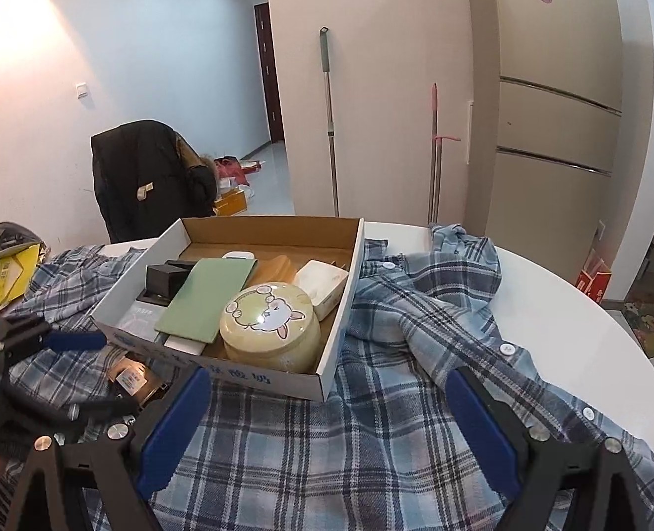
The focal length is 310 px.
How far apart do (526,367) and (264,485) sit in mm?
202

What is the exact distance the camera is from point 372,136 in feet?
4.60

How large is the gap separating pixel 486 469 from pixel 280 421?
6.09 inches

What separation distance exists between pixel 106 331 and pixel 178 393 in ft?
0.74

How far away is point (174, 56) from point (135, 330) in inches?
113.81

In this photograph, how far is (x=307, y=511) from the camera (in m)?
0.14

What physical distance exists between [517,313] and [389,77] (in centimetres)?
134.3

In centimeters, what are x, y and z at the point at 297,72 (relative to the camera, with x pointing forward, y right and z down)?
(129.1, -14.2, -96.4)

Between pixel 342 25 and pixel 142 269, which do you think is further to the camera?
pixel 342 25

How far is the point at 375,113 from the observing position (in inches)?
52.55

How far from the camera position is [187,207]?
1351 millimetres

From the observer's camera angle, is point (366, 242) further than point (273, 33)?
No

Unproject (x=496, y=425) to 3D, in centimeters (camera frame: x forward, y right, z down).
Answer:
(6.9, 4.9, 4.5)

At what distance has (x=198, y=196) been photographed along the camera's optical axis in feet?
4.43

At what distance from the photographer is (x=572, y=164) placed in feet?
2.58

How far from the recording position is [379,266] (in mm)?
308

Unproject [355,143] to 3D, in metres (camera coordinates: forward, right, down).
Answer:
(1.444, 0.143, -0.617)

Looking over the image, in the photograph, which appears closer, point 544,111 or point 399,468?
point 399,468

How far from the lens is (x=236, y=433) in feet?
0.60

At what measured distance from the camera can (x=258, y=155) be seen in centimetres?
371.2

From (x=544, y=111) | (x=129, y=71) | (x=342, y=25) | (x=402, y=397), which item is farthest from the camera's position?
(x=129, y=71)

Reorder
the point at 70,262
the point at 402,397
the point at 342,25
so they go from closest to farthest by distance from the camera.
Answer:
the point at 402,397, the point at 70,262, the point at 342,25

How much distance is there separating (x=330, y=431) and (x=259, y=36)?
4.63m
